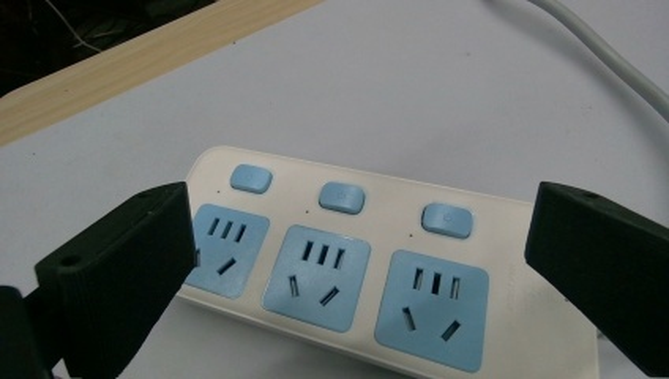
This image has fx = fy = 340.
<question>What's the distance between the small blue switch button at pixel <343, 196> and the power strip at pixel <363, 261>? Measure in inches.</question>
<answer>My estimate is 1 in.</answer>
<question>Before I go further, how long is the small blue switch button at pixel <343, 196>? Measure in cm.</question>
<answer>Roughly 2 cm at its longest.</answer>
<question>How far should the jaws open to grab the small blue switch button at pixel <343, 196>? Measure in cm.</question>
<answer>Just about 1 cm.</answer>
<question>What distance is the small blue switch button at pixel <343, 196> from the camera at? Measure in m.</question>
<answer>Maybe 0.14 m.</answer>
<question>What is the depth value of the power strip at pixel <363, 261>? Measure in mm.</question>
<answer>About 127 mm from the camera.</answer>
